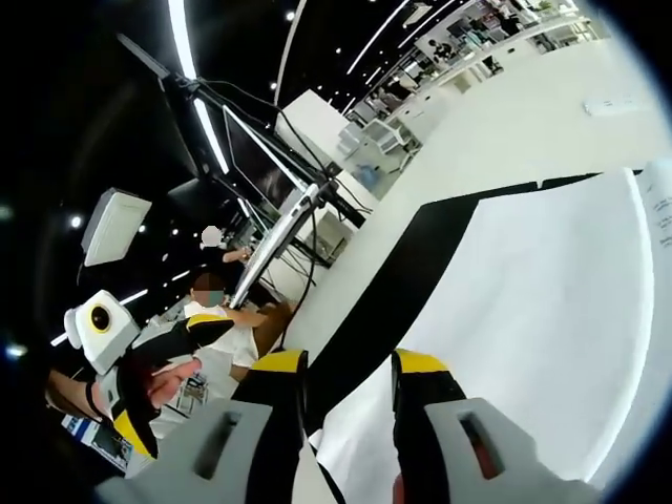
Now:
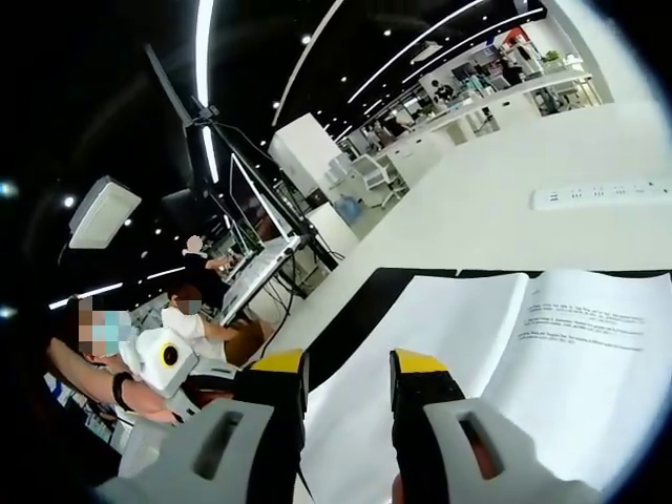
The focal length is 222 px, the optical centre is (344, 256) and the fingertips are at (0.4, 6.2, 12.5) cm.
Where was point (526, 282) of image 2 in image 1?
[635, 179]
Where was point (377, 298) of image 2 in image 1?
[434, 236]
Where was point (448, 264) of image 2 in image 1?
[519, 179]
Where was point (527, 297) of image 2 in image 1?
[644, 196]
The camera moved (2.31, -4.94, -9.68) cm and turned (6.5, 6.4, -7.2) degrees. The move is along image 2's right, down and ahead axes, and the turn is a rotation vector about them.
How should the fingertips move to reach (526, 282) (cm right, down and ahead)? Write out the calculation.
In image 1: (635, 179)
Lens distortion: too large to triangulate
Depth ≈ 16.2 cm
Right of the camera ≈ 17.7 cm
Down from the camera ≈ 2.6 cm
Offset = (right, down, depth) - fingertips = (17.7, 2.6, 16.2) - (0.4, 6.2, 12.5) = (17.3, -3.6, 3.7) cm
If I closed now, would that point be between the fingertips? no
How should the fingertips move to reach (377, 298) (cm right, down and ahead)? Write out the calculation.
In image 1: (434, 236)
Lens distortion: too large to triangulate
Depth ≈ 34.5 cm
Right of the camera ≈ 5.2 cm
Down from the camera ≈ 6.7 cm
Offset = (right, down, depth) - fingertips = (5.2, 6.7, 34.5) - (0.4, 6.2, 12.5) = (4.8, 0.5, 22.0) cm
If I closed now, would that point be between the fingertips? no
